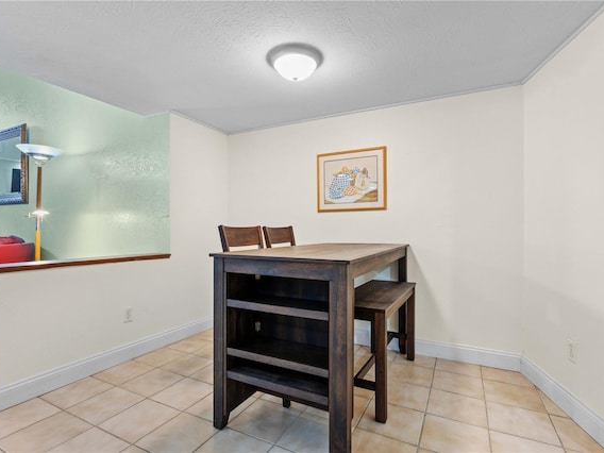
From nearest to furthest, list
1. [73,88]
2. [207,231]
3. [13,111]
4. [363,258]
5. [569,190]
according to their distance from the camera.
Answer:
[363,258] < [569,190] < [73,88] < [207,231] < [13,111]

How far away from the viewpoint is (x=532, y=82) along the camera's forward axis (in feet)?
6.67

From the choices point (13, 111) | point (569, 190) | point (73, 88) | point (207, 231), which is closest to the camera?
point (569, 190)

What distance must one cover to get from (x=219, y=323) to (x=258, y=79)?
173 cm

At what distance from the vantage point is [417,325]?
2.50 m

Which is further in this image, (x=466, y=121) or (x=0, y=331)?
(x=466, y=121)

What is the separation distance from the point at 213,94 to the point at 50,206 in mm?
2981

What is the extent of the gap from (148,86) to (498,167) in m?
2.81

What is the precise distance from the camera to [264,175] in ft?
10.6

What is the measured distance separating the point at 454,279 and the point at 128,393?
2.52 metres

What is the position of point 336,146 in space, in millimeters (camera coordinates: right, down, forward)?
(342, -788, 2828)

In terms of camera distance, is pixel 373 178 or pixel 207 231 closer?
pixel 373 178

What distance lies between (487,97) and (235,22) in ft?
6.43

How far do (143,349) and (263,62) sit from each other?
2.51 meters

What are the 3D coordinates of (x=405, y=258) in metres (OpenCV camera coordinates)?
(0.90, 0.28, 2.48)

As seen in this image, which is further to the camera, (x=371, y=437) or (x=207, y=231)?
(x=207, y=231)

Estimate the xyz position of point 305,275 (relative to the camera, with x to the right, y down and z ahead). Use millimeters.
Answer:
(19, 226, 1319)

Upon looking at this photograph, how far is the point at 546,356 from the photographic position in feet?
6.16

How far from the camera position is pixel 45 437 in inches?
58.5

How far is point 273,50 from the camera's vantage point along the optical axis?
1.79m

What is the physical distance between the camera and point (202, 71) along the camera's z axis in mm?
2071

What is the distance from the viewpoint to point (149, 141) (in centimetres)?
288

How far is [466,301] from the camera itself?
233 cm
